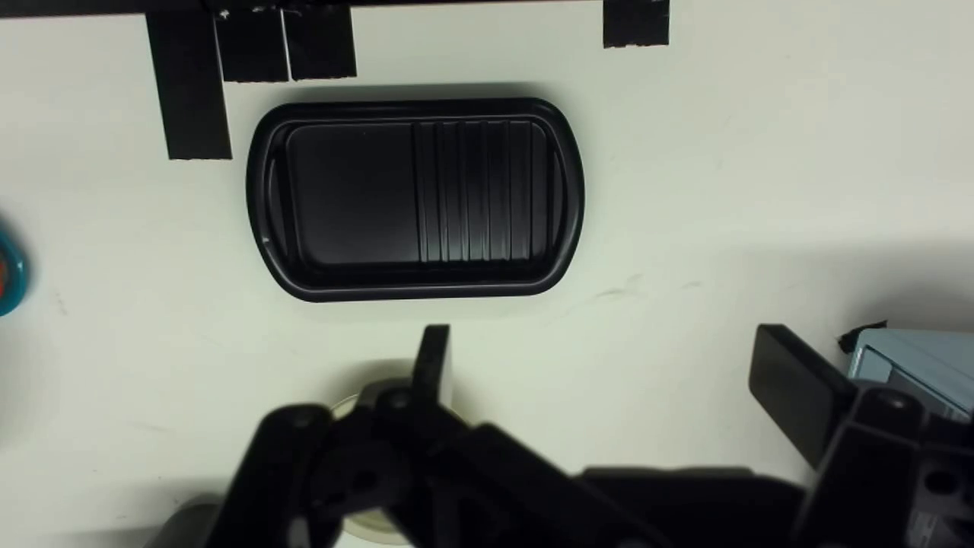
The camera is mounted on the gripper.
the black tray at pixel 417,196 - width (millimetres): 150
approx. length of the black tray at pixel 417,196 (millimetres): 255
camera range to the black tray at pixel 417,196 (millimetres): 442
